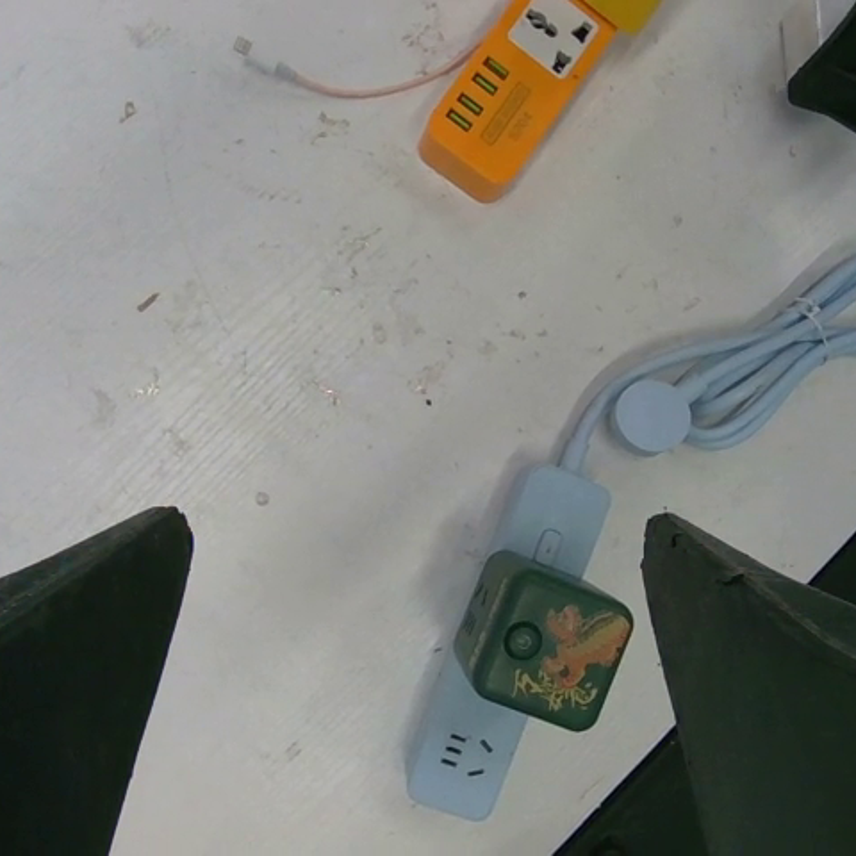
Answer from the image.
Is the gripper located left or right of the pale blue power strip at (557, 509) in the camera view?
Answer:
left
Is it at most 30 centimetres in a straight line from the gripper's fingertips to the dark green cube adapter at (541, 641)?
Answer:
yes
Can you say whether moving the gripper left would take it away from the orange power strip at (514, 88)?
Answer:
yes
To reach the pale blue power strip at (557, 509) in this image, which way should the orange power strip at (514, 88) go vertically?
Answer:
down
